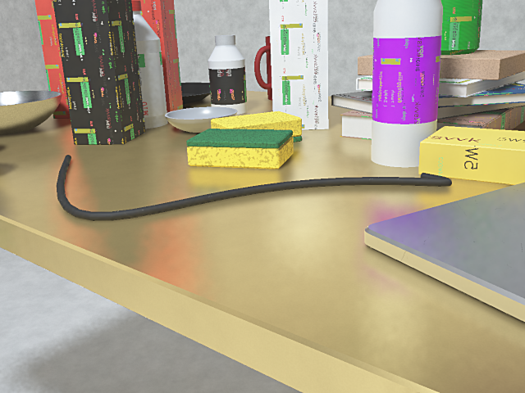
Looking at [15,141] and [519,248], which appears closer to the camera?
[519,248]

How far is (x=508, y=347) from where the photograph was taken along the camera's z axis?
239mm

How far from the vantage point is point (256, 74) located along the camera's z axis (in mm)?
913

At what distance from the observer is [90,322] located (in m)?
1.64

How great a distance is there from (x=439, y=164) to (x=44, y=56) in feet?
2.03

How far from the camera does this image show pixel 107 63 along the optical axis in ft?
2.08

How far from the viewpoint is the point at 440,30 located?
49.2 cm

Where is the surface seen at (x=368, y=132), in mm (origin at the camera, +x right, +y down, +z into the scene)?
(120, -72, 633)

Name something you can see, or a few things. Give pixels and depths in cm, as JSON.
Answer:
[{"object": "bottle", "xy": [227, 75], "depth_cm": 81.3}]

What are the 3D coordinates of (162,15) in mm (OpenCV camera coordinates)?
(-140, -254, 786)

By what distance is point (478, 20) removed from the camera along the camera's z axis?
64.0 centimetres

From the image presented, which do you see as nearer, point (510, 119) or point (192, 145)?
point (192, 145)

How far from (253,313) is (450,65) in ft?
1.45

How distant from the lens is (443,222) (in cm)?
34.9

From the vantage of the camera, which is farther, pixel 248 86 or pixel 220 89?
pixel 248 86

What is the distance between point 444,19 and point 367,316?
1.537 ft

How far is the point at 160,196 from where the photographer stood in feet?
1.52

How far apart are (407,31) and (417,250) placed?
244mm
